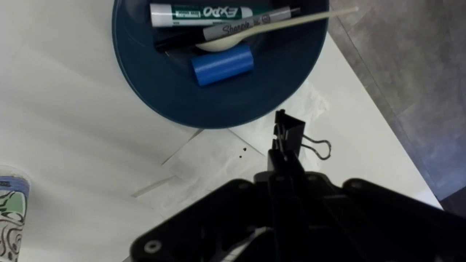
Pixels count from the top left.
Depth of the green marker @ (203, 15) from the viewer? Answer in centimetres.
Approximately 24.0 cm.
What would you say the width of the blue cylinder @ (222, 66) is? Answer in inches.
Approximately 1.1 in.
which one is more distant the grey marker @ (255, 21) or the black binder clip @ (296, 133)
The grey marker.
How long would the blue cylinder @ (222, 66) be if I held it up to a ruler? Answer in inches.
Approximately 2.4 in.
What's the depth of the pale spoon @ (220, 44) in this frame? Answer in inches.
Approximately 9.9 in.
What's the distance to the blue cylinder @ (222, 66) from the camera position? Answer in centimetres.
Approximately 27.1 cm.
